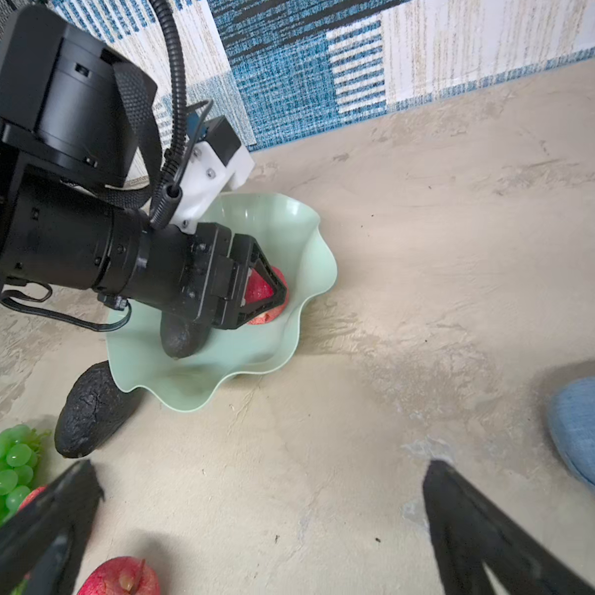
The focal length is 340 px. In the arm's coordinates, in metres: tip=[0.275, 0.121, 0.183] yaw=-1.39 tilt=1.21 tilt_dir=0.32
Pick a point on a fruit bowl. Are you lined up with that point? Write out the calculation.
Fruit bowl: pixel (284, 227)
Spot straight below the gripper: (351, 551)
Offset right in the image: about -0.014 m
Offset up in the image: about 0.259 m
Image right, in the arm's axes = (cos(yaw), sin(yaw)) = (cos(-1.39), sin(-1.39)) = (0.180, -0.984)
Image up, in the arm's axes = (-sin(yaw), cos(yaw)) = (0.984, 0.180)
Move = offset right * image right + offset up * image up = -0.014 * (0.180, -0.984) + 0.259 * (0.984, 0.180) = (0.252, 0.060) m
Target = tip + move = (0.275, 0.121) + (0.252, 0.060) = (0.527, 0.181) m
Length of the move = sqrt(0.252^2 + 0.060^2) = 0.259 m
Lined up (within 0.02 m)? 0.259 >= 0.02, so no
